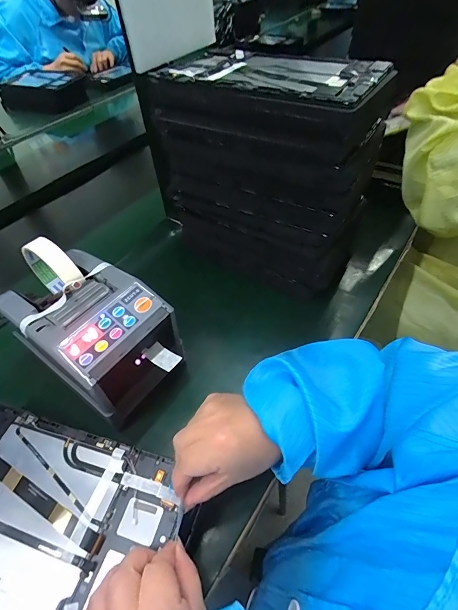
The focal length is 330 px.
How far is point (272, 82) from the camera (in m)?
0.388
